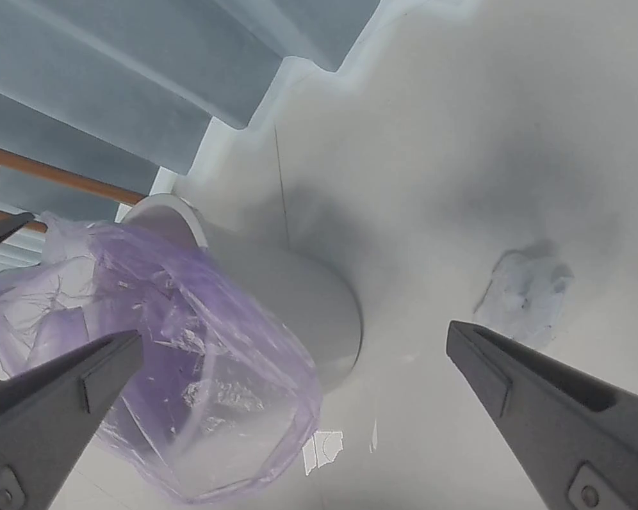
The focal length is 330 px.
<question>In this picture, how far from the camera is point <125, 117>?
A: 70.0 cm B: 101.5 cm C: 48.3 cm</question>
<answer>C</answer>
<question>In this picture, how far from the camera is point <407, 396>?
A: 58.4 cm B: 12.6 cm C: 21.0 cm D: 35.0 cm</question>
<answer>D</answer>
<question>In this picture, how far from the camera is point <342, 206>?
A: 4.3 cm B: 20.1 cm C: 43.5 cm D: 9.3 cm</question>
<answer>C</answer>
